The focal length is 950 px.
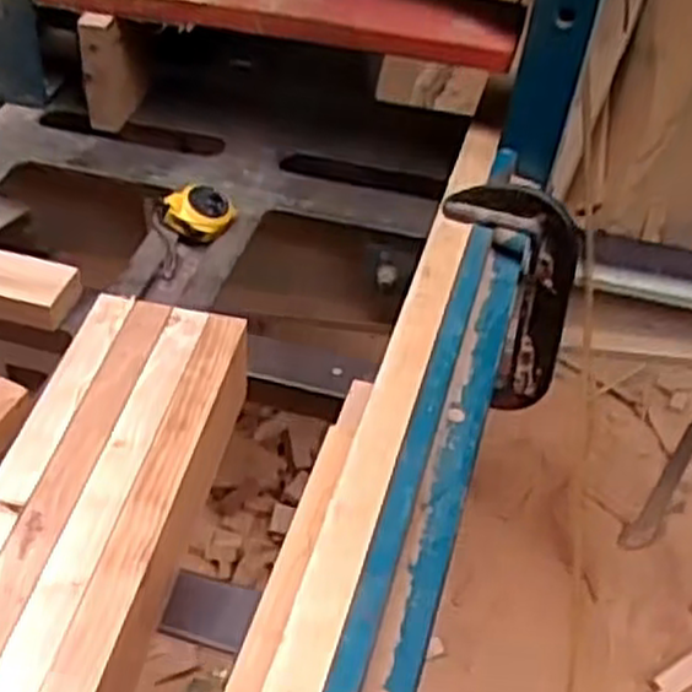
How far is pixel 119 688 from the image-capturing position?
128.6cm

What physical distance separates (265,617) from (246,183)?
517mm

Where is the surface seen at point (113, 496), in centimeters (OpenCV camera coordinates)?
(-14.7, 9.5, 57.7)

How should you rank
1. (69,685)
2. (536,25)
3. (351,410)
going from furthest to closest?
(536,25) > (351,410) > (69,685)

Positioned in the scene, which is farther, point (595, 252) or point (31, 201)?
point (31, 201)

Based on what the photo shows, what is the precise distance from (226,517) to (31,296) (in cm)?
86.7

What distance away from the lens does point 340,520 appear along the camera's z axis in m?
0.60

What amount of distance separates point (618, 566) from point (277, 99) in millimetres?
941

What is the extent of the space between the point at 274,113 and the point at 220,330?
491 mm

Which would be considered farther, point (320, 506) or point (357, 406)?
point (357, 406)

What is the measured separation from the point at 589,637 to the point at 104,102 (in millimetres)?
1060

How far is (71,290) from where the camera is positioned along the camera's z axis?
0.81m

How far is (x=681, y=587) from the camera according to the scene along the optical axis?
154.5 cm

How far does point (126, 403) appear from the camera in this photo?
0.64m

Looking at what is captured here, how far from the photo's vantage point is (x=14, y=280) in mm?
791

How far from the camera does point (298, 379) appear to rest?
30.60 inches

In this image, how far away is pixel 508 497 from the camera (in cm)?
165.7

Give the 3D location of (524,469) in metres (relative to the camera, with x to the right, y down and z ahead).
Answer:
(0.307, 0.221, 1.691)

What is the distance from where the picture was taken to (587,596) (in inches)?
59.80

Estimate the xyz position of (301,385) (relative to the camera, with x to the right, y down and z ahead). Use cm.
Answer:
(-3.8, 3.5, 78.1)

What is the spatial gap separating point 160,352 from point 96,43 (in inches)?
16.98

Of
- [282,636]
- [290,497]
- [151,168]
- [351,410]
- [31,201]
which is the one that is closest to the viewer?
[282,636]

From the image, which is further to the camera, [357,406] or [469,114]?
[469,114]
